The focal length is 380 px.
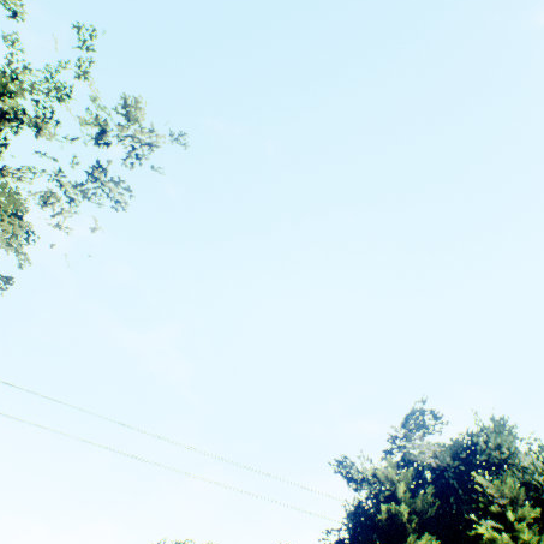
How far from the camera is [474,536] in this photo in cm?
918

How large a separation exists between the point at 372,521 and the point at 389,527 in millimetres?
582

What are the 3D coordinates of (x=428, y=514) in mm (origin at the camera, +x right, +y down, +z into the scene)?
(5382, 8310, 12218)

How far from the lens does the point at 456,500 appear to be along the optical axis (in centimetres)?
1348

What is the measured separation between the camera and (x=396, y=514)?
11726mm

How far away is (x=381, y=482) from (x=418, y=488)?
3813mm

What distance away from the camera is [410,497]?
42.7 ft

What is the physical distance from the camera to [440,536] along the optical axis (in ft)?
44.7

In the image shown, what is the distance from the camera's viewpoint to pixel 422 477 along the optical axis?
53.9 ft

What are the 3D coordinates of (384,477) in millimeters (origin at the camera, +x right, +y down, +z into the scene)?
(4171, 7513, 13260)

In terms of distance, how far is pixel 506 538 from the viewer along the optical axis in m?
8.70

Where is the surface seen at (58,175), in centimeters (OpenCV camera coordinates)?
(-700, -313, 1363)

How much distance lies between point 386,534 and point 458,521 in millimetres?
4362

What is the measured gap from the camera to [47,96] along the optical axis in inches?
516

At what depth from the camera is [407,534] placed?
38.3 ft
